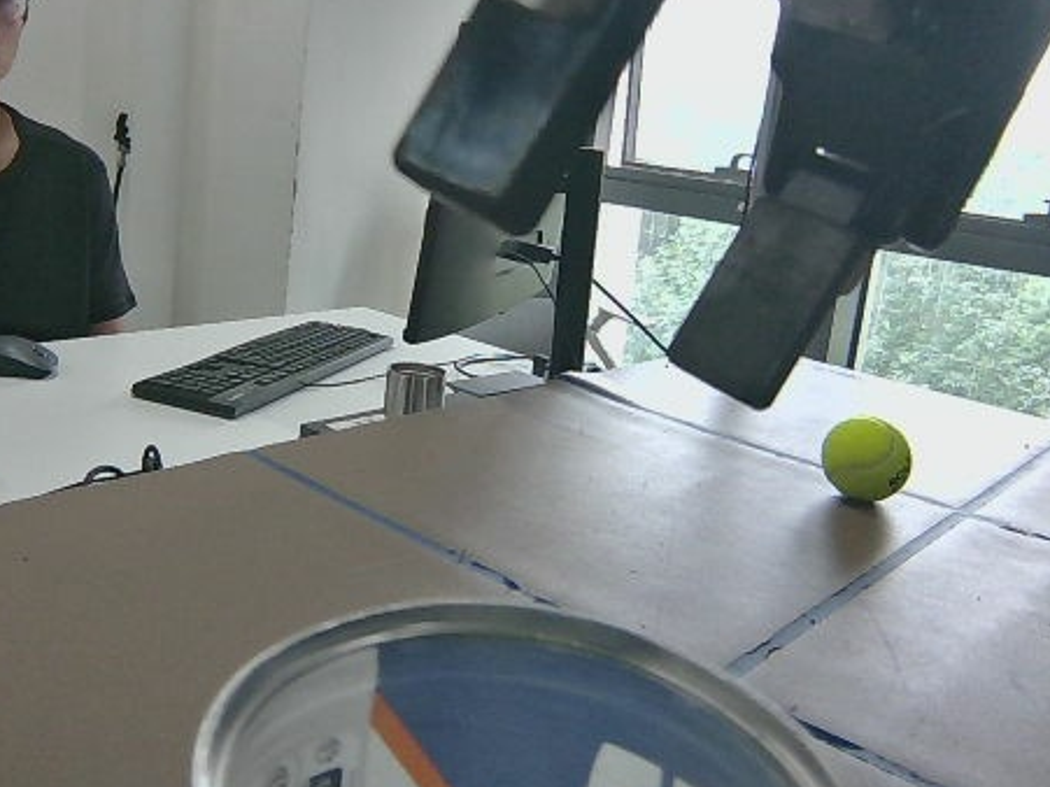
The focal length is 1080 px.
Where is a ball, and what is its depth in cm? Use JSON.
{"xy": [864, 455], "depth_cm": 84.3}
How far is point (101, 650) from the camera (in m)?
0.53
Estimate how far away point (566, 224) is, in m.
1.27
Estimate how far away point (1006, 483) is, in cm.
94.4
